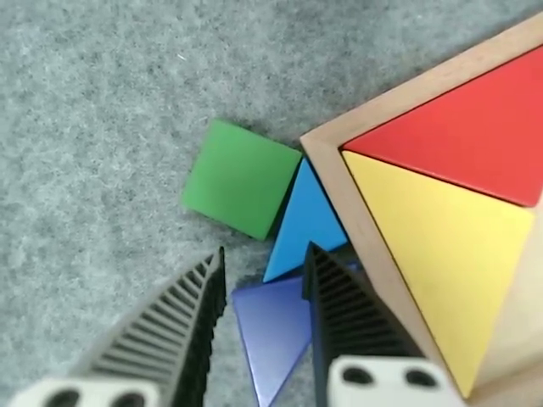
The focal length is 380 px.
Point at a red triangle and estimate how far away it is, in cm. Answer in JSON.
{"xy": [458, 140], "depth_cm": 13.7}
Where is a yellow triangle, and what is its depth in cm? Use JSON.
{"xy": [441, 255], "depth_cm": 13.7}
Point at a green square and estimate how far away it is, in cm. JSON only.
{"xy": [239, 178], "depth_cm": 14.3}
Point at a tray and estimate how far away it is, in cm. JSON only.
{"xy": [335, 181], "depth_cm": 14.0}
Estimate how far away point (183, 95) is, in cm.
15.6
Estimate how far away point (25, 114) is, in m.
0.163
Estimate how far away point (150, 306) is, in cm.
9.5
